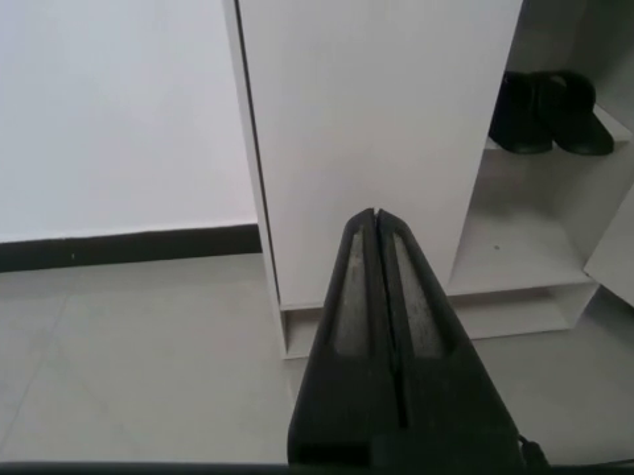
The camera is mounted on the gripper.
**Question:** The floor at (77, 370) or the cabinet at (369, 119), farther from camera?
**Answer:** The floor.

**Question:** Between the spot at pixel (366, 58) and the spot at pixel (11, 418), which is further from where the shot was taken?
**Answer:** The spot at pixel (11, 418).

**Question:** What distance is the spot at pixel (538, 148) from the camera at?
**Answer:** 19.2in.

